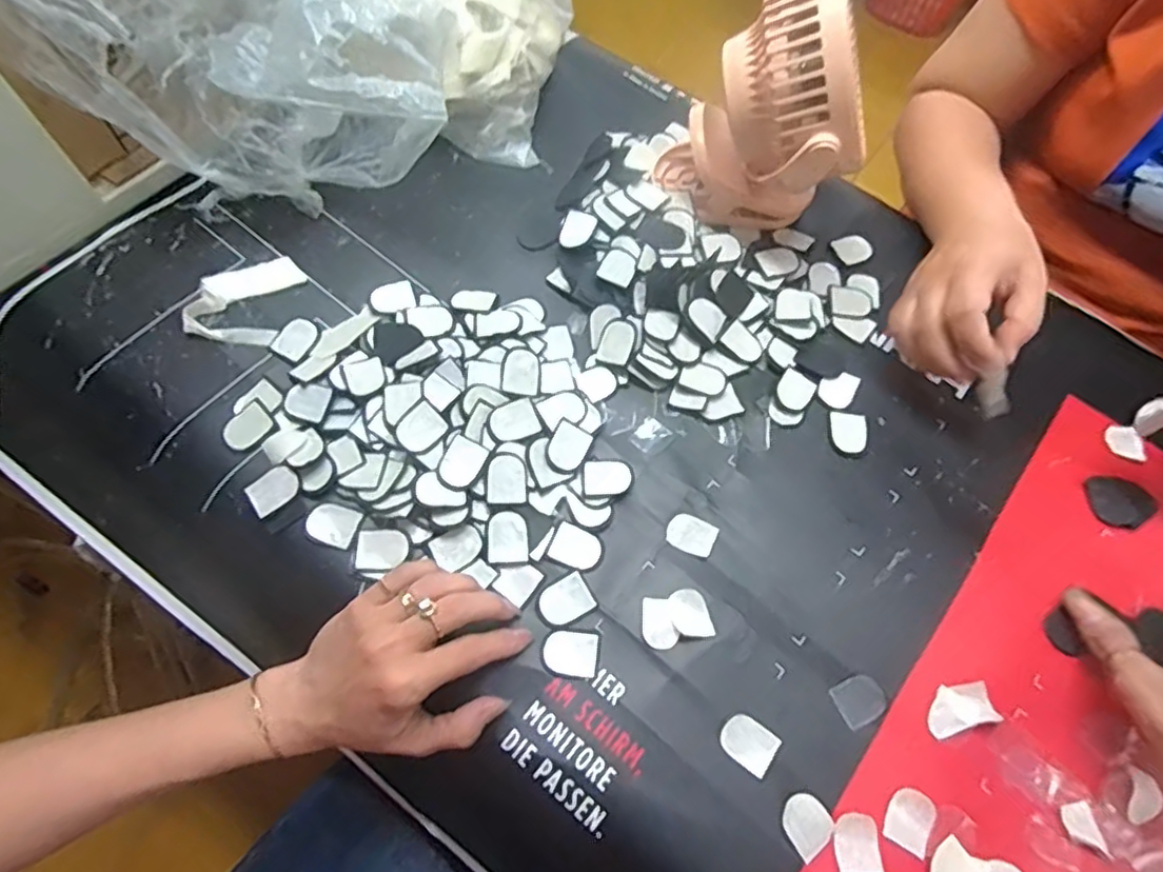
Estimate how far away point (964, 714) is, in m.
0.37
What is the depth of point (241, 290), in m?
0.46
